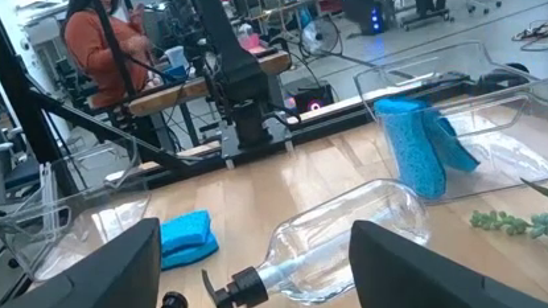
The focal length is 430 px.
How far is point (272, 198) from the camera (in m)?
0.60
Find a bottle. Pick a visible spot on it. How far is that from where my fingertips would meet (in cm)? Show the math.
Where the fingertips would meet: pixel (255, 248), depth ~ 10.9 cm
Bottle: pixel (304, 272), depth ~ 35.3 cm
Ahead = object depth - fingertip depth = 35.3 - 10.9 = 24.4 cm
Right of the fingertips ~ 6.4 cm
Down from the fingertips ~ 6.2 cm
Straight-line distance = sqrt(ahead**2 + right**2 + down**2) = sqrt(24.4**2 + 6.4**2 + 6.2**2) = 26.0 cm
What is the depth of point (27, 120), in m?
0.77
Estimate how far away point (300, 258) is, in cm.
35.7
